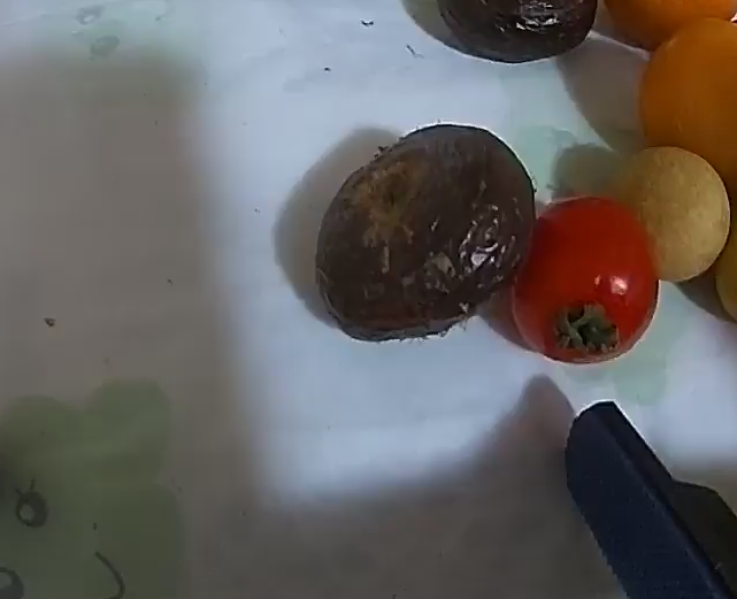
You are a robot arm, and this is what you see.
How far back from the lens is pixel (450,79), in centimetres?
16.2
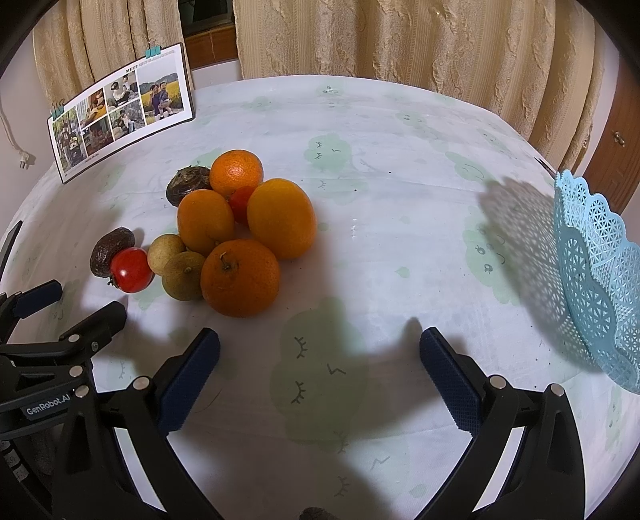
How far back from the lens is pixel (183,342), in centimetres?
11.3
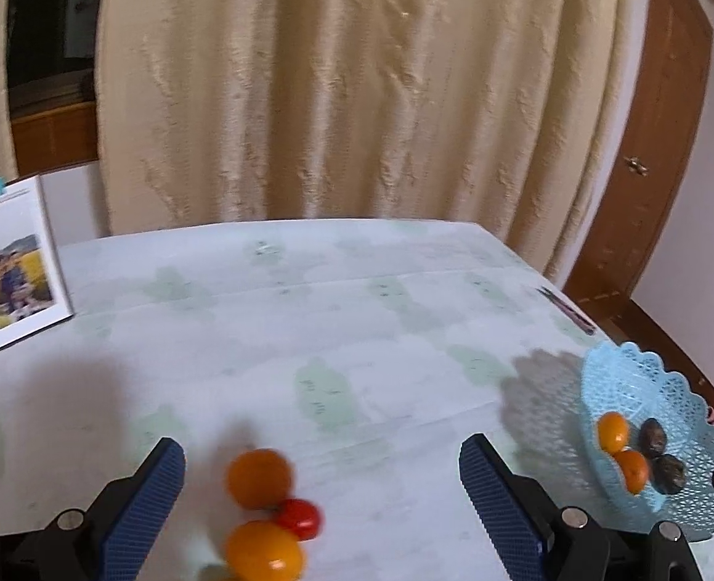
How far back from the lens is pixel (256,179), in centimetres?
69.6
